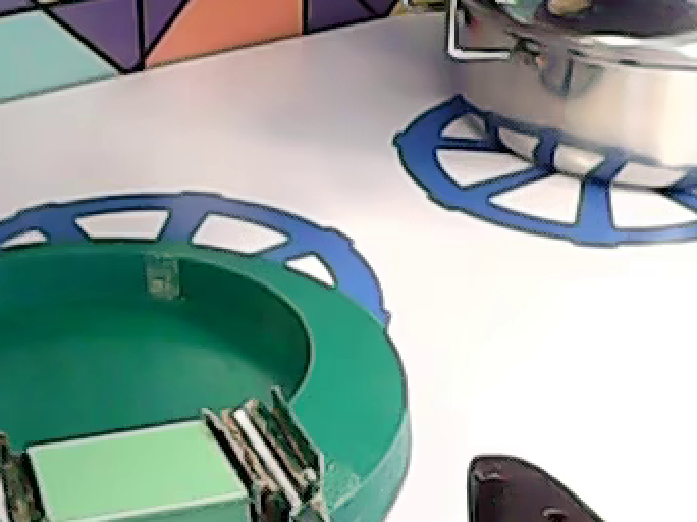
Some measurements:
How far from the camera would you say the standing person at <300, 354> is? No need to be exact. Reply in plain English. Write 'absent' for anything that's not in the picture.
absent

Give a pixel on a green lid, and its distance along the optical axis in mm. Write 'absent' for anything that's not in the picture.
<58, 368>, 281 mm

